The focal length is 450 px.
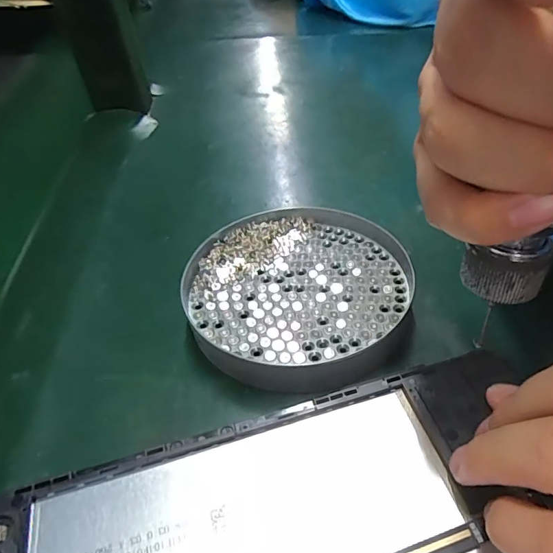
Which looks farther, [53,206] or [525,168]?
[53,206]

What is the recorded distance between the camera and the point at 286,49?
1.816 feet

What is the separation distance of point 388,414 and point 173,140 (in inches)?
12.03

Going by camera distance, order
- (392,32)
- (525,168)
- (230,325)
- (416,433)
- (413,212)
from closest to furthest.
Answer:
1. (525,168)
2. (416,433)
3. (230,325)
4. (413,212)
5. (392,32)

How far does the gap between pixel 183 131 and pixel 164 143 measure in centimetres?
2.2

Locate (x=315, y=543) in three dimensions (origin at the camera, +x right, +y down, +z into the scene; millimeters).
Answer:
(12, 81, 132)

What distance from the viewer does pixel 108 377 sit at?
21.7 centimetres

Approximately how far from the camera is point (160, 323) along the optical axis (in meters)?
0.240

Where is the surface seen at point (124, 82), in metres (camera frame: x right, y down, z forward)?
(-0.125, -0.161, 0.414)

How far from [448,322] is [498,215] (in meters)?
0.120

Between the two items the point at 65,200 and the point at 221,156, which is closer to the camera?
the point at 65,200

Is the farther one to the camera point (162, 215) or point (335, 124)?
point (335, 124)

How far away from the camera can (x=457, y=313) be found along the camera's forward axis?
224 mm

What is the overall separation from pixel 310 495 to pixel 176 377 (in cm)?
9.3

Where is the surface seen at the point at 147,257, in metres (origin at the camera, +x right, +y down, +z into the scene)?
(-0.075, -0.010, 0.281)

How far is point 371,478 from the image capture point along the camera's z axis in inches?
5.76

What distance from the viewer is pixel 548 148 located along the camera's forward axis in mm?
100

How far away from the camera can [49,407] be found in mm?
203

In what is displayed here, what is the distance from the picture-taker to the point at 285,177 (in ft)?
1.103

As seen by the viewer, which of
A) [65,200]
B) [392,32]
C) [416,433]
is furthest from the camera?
[392,32]

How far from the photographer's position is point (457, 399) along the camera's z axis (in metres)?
0.158

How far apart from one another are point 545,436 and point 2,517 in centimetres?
15.8

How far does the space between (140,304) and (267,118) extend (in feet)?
0.752
